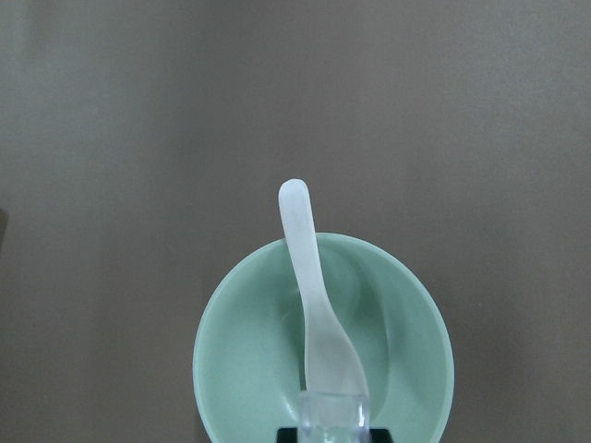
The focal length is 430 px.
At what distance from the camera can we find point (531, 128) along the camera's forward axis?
0.274 m

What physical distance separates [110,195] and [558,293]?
1.052ft

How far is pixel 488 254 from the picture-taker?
0.261 m

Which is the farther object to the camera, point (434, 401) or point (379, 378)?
point (379, 378)

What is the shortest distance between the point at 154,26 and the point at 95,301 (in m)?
0.240

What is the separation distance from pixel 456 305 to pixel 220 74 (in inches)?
9.76

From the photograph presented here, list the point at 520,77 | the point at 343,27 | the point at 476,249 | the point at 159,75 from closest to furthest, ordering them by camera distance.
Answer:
the point at 476,249 → the point at 520,77 → the point at 343,27 → the point at 159,75

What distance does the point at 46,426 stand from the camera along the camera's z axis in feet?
0.996

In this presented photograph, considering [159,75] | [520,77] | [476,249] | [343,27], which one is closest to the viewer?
[476,249]

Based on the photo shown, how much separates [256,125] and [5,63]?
0.278 meters

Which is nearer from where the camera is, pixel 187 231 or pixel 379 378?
pixel 379 378

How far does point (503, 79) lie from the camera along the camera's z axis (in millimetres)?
287

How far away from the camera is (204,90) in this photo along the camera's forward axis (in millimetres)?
344

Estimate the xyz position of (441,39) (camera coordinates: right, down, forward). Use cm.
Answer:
(10.4, -13.0, 30.5)

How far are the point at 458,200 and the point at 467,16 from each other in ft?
0.454

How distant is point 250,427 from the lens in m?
0.234

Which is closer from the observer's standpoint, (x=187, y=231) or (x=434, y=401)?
(x=434, y=401)

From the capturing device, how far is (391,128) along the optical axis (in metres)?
0.297

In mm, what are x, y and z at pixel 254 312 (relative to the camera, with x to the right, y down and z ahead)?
(-25, 55, 254)

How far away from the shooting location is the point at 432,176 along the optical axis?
281 millimetres

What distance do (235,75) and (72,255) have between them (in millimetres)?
192

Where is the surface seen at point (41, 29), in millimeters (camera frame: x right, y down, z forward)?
(-247, -185, 411)

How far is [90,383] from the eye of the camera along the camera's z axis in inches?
11.97
